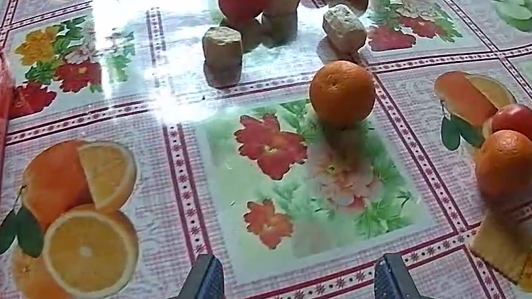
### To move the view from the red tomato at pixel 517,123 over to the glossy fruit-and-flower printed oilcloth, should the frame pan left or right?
Left

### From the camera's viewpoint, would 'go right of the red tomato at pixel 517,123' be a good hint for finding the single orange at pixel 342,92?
No

